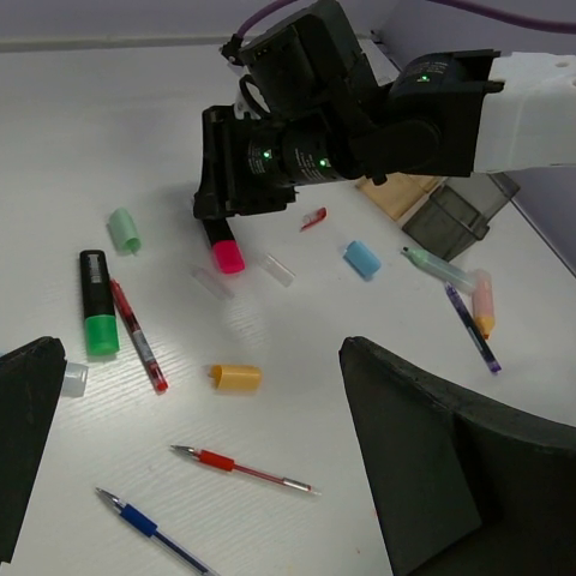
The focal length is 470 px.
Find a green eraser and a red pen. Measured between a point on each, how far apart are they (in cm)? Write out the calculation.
Green eraser: at (124, 233), depth ≈ 45.3 cm
Red pen: at (139, 341), depth ≈ 41.5 cm
Difference in the image plane ≈ 10.3 cm
Depth difference = 45.3 - 41.5 = 3.8 cm
Straight-line distance = √(difference in the image plane² + depth difference²) = √(10.3² + 3.8²) = 11.0 cm
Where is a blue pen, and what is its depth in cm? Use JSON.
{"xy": [124, 509], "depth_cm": 34.5}
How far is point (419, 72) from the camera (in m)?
0.304
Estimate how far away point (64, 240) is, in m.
0.447
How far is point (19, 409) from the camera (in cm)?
11.9
